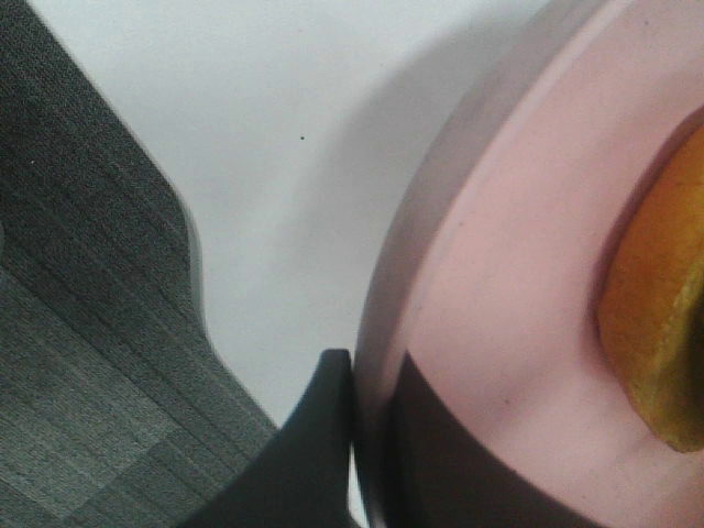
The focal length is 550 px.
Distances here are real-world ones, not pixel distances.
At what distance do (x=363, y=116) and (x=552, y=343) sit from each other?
0.096 meters

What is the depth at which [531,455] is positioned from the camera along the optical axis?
0.147m

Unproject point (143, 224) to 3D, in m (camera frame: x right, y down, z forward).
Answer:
(-0.356, -0.033, 0.941)

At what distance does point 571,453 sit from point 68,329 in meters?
0.958

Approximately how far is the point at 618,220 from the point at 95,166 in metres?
0.891

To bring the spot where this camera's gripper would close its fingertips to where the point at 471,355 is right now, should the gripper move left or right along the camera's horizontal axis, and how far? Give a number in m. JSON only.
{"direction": "right", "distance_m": 0.028}

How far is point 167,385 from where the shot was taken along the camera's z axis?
1.049 metres

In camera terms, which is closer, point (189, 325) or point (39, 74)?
point (39, 74)

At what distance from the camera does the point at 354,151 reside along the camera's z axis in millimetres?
192

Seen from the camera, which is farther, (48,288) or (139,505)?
(139,505)

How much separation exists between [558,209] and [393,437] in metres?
0.069

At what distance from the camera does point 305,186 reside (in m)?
0.187

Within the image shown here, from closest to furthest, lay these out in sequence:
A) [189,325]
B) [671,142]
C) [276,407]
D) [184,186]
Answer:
[671,142], [184,186], [276,407], [189,325]

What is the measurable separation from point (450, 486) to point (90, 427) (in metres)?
1.093

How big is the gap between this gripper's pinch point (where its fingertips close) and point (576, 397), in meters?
0.069

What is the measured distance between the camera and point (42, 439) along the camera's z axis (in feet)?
3.168

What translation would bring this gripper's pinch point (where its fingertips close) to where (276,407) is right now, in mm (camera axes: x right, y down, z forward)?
(-29, 31, 90)

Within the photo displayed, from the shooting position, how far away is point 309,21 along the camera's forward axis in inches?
6.75

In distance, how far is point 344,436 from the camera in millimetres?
86

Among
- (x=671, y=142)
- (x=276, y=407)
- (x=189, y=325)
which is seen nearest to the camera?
(x=671, y=142)

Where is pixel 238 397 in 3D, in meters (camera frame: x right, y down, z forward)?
(-0.234, 0.314, 1.127)

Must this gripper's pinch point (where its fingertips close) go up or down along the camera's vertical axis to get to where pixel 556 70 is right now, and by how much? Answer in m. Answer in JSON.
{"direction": "up", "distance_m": 0.055}

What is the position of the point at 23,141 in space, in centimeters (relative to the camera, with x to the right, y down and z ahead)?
(-49.2, -15.4, 83.0)

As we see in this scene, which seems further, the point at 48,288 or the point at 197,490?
the point at 197,490

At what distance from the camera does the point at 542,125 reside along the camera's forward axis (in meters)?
0.110

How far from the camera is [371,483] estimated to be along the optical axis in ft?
0.293

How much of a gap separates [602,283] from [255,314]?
111mm
